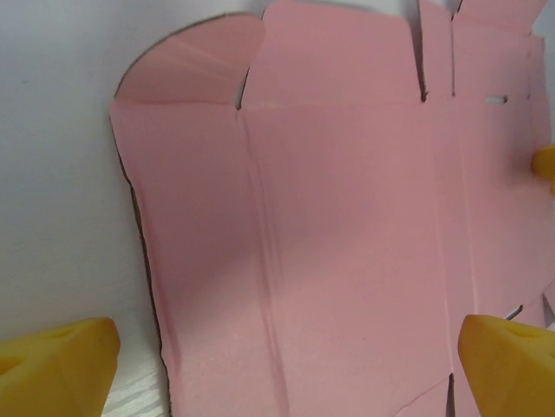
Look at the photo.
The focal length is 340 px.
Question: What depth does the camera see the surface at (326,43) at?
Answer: 143 millimetres

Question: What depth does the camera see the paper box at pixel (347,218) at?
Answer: 150 millimetres

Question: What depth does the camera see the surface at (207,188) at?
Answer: 112 millimetres

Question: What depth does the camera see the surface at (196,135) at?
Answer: 110 millimetres

